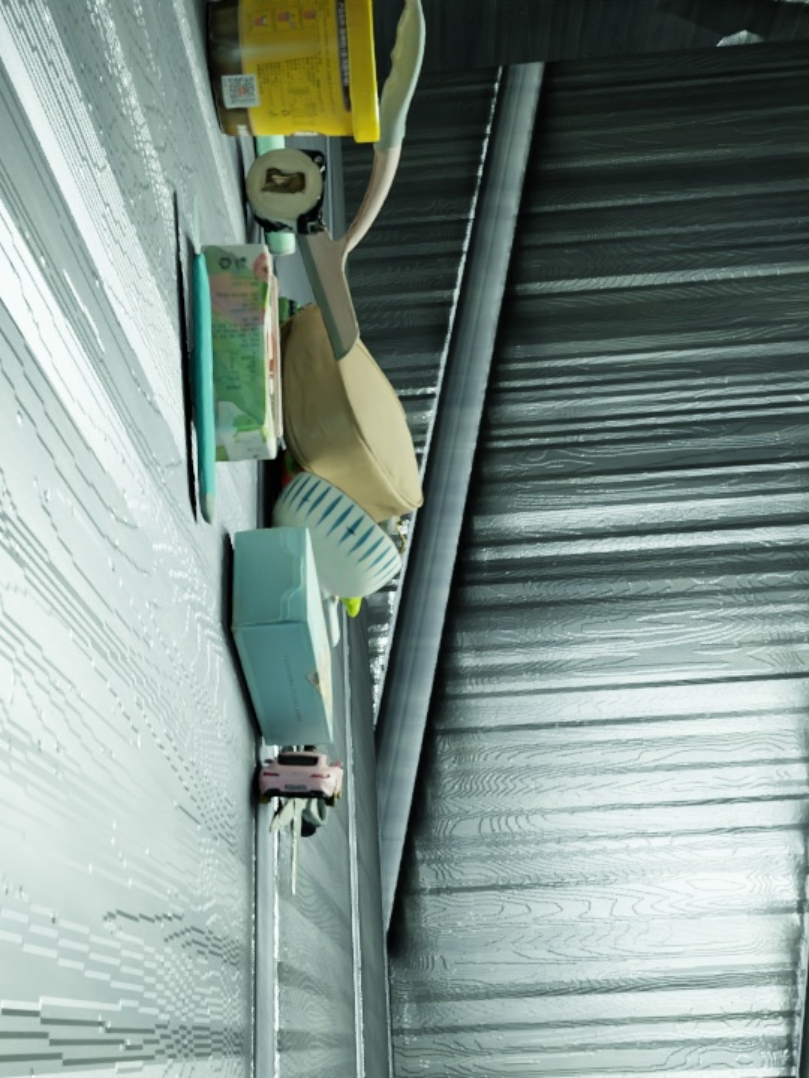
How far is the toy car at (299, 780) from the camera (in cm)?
97.0
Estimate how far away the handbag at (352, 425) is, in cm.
119.1
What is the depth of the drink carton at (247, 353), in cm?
81.8
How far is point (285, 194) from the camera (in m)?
1.106
